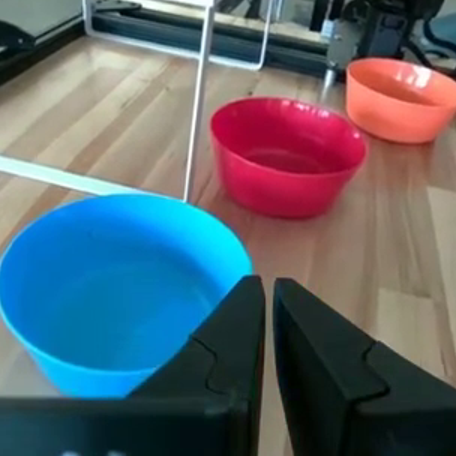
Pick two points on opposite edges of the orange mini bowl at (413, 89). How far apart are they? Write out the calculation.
True span ≈ 10.2 cm
Edge pixels: (347, 87), (454, 116)
Span in pixels = sqrt((454 - 347)^2 + (116 - 87)^2) = 111 px
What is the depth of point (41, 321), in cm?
24.3
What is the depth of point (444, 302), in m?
0.303
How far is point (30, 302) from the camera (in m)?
0.237
